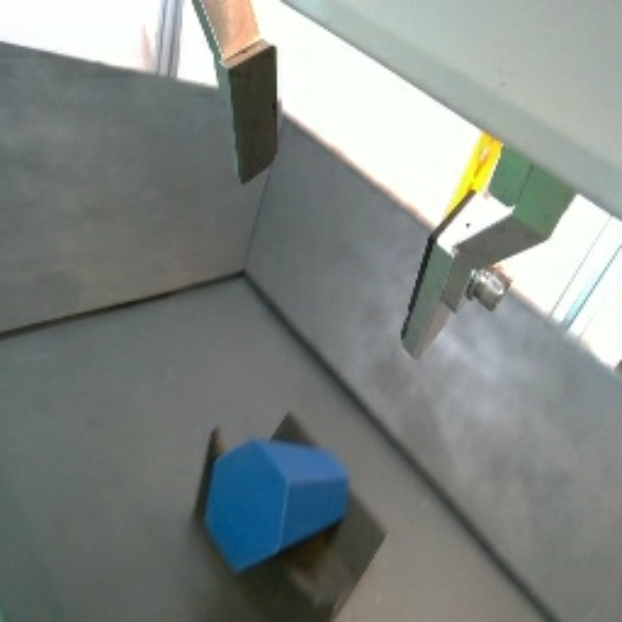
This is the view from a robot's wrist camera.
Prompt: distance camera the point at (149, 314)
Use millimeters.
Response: 442

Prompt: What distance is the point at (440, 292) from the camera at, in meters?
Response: 0.111

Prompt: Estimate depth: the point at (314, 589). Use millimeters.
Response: 234

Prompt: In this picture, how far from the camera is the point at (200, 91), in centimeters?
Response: 52.3

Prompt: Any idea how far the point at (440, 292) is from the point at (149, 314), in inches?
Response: 15.6

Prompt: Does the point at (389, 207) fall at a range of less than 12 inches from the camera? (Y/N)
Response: N.

